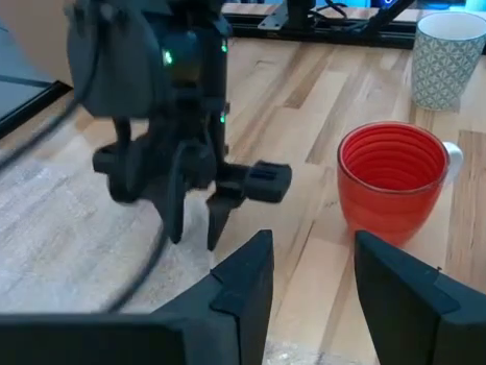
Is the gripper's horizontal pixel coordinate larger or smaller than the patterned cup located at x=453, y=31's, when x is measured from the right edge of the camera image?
Larger

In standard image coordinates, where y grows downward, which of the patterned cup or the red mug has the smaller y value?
The patterned cup

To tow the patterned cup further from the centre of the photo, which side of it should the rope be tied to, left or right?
Right

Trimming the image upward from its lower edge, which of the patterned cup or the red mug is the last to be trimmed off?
The patterned cup

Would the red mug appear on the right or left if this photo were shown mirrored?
Left

